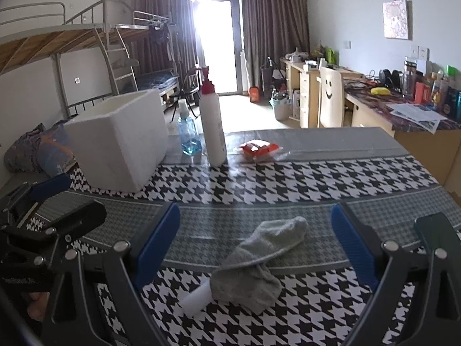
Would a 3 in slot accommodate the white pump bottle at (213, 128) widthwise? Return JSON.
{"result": true}

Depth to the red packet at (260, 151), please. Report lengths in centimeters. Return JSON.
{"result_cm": 38.5}

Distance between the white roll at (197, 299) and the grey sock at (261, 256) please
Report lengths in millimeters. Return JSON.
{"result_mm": 84}

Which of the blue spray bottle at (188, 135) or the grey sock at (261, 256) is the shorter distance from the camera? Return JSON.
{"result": "grey sock"}

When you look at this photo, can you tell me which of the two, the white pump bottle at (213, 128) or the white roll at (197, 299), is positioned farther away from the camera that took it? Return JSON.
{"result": "white pump bottle"}

